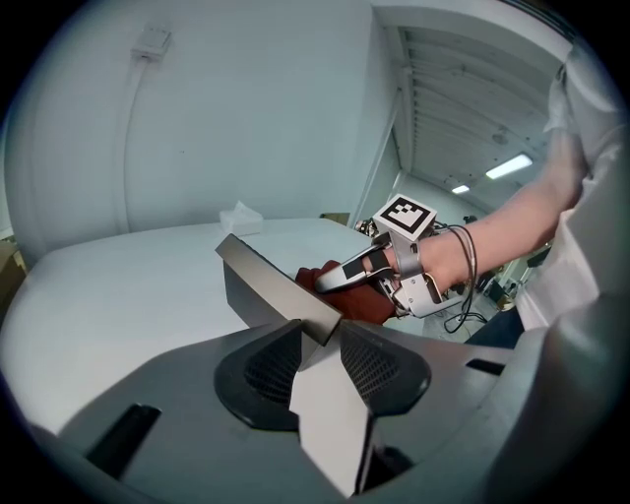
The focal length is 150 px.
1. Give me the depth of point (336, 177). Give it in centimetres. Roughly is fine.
100 centimetres
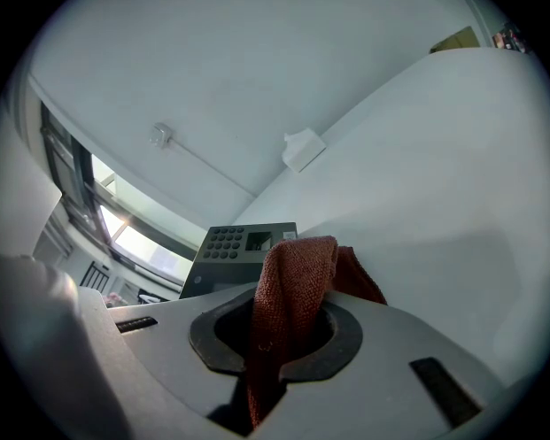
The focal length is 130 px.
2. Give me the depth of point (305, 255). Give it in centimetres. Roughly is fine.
9 centimetres
